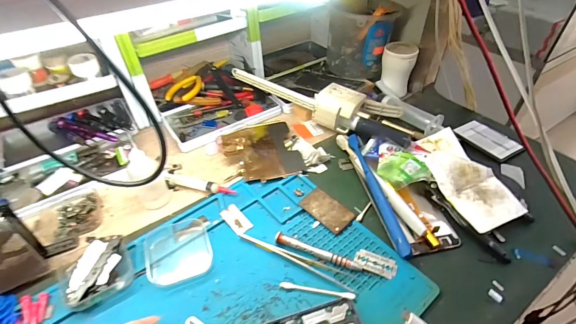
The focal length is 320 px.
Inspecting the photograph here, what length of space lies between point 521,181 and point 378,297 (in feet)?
0.83

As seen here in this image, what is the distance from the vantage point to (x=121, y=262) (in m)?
0.32

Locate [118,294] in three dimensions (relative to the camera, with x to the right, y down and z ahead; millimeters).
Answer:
(-164, 129, 307)

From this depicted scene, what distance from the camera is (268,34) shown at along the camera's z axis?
0.69 meters

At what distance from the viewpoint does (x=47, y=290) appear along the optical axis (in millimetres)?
306

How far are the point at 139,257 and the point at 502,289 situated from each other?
36.4 centimetres

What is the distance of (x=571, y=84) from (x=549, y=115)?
194 mm

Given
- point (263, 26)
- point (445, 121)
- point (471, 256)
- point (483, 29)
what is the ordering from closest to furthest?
point (471, 256) < point (445, 121) < point (263, 26) < point (483, 29)

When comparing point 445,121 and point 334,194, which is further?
point 445,121

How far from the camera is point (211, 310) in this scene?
0.30 m

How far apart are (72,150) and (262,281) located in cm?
34.8

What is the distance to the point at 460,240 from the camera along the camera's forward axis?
34.2 centimetres

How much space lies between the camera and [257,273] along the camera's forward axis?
32.2cm

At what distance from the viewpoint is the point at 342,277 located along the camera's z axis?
0.31 m

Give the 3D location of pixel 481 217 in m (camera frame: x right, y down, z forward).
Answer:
(0.210, 0.061, 0.343)

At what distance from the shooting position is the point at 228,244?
1.138ft

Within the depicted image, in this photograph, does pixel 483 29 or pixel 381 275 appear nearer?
pixel 381 275

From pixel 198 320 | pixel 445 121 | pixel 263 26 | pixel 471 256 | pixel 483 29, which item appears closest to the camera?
pixel 198 320

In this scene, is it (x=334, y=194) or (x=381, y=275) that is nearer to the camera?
(x=381, y=275)

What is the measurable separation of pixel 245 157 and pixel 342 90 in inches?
7.23

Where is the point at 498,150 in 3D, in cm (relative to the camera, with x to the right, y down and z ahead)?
(29.0, -1.6, 43.5)

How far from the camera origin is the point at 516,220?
14.05 inches

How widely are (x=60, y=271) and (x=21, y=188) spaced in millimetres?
177
